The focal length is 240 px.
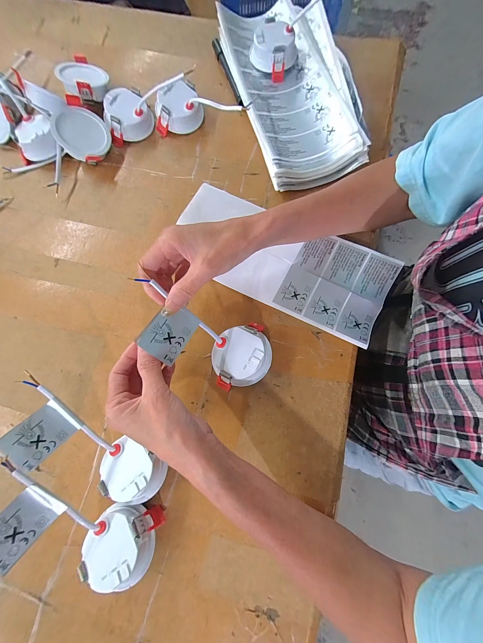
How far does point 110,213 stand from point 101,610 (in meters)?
0.47

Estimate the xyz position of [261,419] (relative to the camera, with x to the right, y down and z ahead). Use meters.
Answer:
(0.023, 0.117, 0.279)

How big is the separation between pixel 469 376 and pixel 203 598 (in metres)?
0.33

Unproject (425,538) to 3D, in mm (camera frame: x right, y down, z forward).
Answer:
(691, 817, 876)

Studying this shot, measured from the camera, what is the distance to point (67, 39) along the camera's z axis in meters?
0.44

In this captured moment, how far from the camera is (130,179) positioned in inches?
14.49

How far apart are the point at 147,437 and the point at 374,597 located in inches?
8.80

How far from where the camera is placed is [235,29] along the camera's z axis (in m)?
0.40

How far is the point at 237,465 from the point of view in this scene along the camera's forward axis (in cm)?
20.9

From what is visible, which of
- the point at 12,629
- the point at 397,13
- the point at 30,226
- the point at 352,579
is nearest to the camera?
the point at 352,579

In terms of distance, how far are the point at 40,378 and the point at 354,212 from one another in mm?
431

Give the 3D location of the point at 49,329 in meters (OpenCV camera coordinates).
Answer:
(-0.251, 0.012, 0.311)

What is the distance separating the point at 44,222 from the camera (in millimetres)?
354

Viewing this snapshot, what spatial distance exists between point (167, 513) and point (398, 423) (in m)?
0.31

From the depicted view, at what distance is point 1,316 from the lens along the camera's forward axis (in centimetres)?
31.5

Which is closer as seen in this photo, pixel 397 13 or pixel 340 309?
pixel 340 309

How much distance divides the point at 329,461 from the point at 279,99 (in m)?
0.51

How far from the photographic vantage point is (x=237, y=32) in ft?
1.31

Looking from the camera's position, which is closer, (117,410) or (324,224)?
(117,410)

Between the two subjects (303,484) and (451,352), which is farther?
(303,484)

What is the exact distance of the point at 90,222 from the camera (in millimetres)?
351

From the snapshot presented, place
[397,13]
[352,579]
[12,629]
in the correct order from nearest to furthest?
1. [352,579]
2. [12,629]
3. [397,13]

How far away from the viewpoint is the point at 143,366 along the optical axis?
0.22 m
